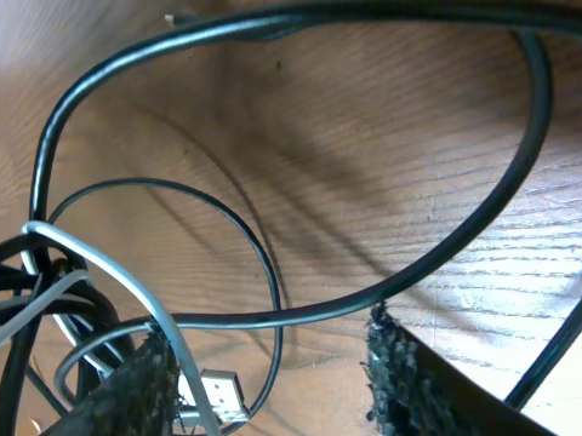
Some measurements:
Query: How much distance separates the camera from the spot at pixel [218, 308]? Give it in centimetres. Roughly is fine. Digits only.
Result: 27
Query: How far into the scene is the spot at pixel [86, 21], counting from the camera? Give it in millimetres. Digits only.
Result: 275
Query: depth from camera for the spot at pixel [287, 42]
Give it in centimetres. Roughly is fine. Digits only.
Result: 17
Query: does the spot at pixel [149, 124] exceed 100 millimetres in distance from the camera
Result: Yes
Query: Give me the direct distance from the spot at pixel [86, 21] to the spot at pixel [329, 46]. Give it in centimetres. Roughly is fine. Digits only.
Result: 21
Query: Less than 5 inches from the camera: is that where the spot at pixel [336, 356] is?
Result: No
